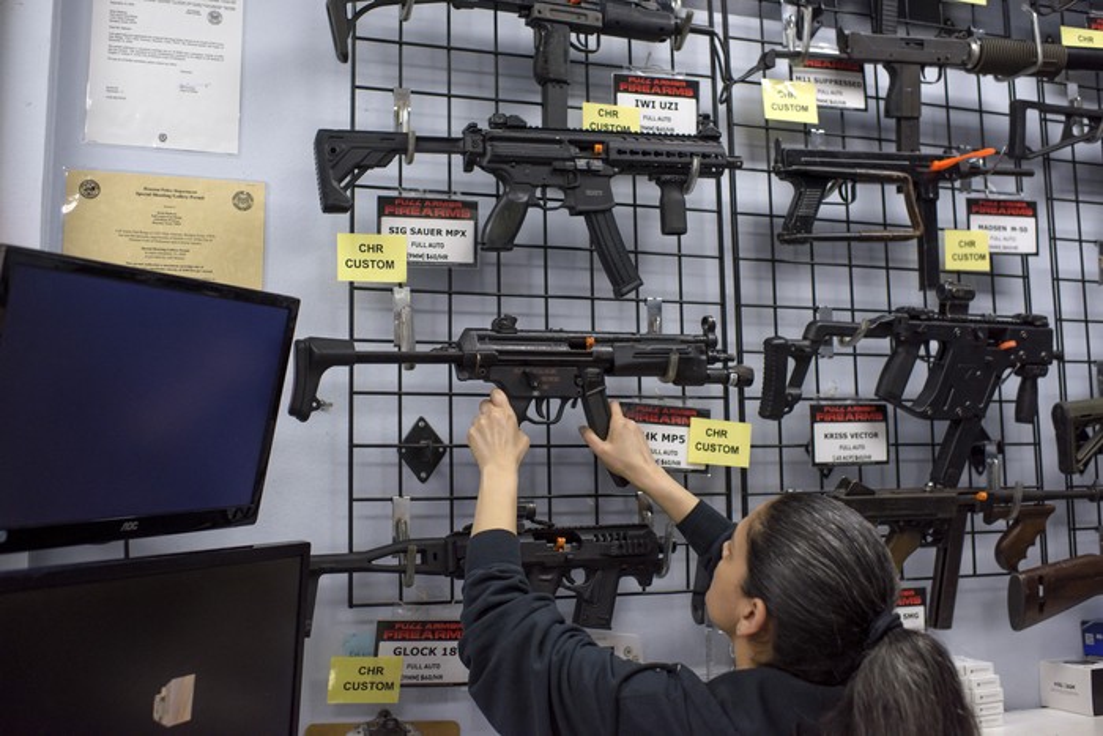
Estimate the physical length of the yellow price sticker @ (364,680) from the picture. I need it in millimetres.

101 millimetres

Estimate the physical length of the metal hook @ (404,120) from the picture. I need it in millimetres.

114 millimetres

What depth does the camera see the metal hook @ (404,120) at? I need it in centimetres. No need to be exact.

190 centimetres

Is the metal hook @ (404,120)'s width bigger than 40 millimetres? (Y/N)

N

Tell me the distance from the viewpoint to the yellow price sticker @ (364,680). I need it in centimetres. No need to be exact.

183 centimetres

